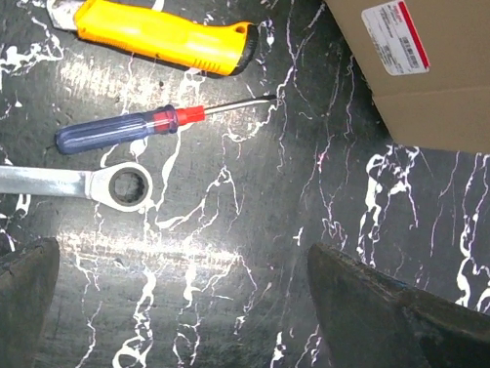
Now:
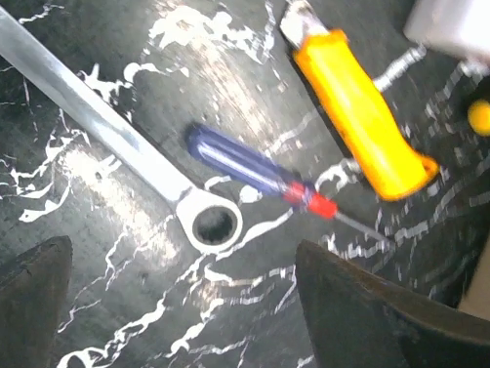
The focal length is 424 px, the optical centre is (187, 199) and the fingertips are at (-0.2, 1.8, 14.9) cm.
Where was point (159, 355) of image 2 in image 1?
[182, 310]
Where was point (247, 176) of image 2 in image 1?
[117, 135]
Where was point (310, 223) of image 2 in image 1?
[201, 132]
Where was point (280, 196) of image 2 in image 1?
[156, 132]
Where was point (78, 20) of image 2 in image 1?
out of view
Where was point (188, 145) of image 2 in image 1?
[61, 148]
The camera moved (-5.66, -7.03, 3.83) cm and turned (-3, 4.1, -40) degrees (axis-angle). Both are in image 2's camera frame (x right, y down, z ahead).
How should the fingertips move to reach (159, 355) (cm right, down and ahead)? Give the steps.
Same point in image 1: (182, 310)
Lens distortion: small
With the camera's turn undone = (182, 310) rotated by (3, -4.1, 40) degrees = (91, 250)
Parallax in y = 250 - 355 = -105 px
Pixels from centre = 250 - 199 = 51 px
Depth = (focal length * move down - pixels from centre * move ahead) / parallax = (424 * (-7.03) - 51 * 3.83) / (-105) = (-2980.72 - 195.33) / (-105) = -3176.05 / (-105) = 30.2 cm
Right of the camera = (x - centre x) * depth / focal length = (159 - 187) * 30.2 / 424 = -2.0 cm
Down from the camera = (y - centre y) * depth / focal length = (355 - 199) * 30.2 / 424 = 11.1 cm
From the fingertips = (right, down, depth) - fingertips = (-2.0, 11.1, 30.2) - (-0.2, 1.8, 14.9) = (-1.8, 9.3, 15.3) cm
Between the fingers? no
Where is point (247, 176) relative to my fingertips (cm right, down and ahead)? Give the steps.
Same point in image 1: (117, 135)
Lens distortion: small
With the camera's turn undone = (117, 135) rotated by (3, -4.1, 40) degrees = (154, 72)
Parallax in y = 72 - 176 = -104 px
Pixels from centre = 72 - 199 = -127 px
Depth = (focal length * move down - pixels from centre * move ahead) / parallax = (424 * (-7.03) - (-127) * 3.83) / (-104) = (-2980.72 - (-486.41)) / (-104) = -2494.31 / (-104) = 24.0 cm
Right of the camera = (x - centre x) * depth / focal length = (247 - 187) * 24.0 / 424 = 3.4 cm
Down from the camera = (y - centre y) * depth / focal length = (176 - 199) * 24.0 / 424 = -1.3 cm
From the fingertips = (right, down, depth) - fingertips = (3.4, -1.3, 24.0) - (-0.2, 1.8, 14.9) = (3.6, -3.1, 9.1) cm
Between the fingers? no
